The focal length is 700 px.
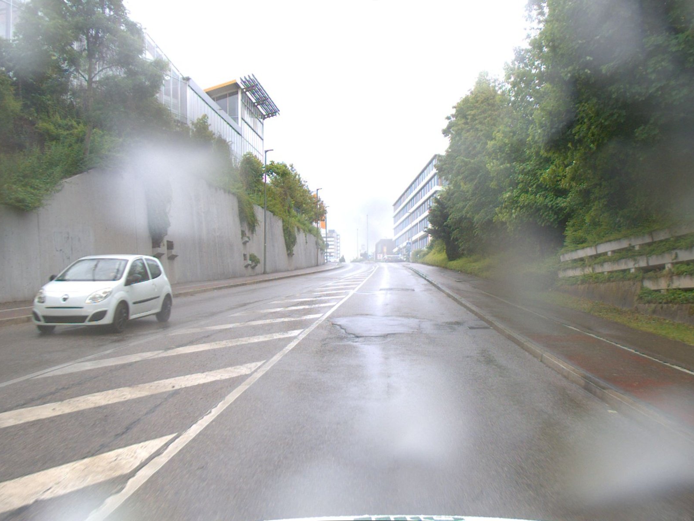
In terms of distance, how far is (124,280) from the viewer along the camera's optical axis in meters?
14.2

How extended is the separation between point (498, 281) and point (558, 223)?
457cm

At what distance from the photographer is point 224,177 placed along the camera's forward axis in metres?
43.4

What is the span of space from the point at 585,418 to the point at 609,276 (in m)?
14.9

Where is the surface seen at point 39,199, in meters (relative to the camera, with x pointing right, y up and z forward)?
(-9.12, 1.74, 21.13)

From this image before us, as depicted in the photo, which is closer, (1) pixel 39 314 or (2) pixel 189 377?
(2) pixel 189 377

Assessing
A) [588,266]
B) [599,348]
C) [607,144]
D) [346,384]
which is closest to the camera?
[346,384]

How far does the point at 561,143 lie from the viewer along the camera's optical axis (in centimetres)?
1817

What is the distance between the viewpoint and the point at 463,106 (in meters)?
53.0

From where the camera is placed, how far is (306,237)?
70.1 m

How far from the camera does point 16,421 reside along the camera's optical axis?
21.1 feet

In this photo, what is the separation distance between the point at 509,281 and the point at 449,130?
108 ft

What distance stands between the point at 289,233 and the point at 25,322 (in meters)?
42.6

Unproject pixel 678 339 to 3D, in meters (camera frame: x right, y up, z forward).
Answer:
(5.29, -1.20, 11.00)

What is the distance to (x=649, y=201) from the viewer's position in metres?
19.2

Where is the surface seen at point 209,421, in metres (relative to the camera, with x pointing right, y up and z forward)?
(-1.28, -1.43, 6.58)

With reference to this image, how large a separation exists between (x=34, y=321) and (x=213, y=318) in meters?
3.86

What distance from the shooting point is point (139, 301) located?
14.3 m

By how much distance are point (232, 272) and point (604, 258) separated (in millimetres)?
24236

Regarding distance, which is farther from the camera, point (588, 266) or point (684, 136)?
point (588, 266)

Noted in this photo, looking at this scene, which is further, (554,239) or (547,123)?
(554,239)

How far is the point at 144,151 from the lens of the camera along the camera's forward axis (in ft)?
96.7

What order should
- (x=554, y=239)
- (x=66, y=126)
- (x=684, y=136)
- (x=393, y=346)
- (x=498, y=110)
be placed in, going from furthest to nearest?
1. (x=498, y=110)
2. (x=554, y=239)
3. (x=66, y=126)
4. (x=684, y=136)
5. (x=393, y=346)
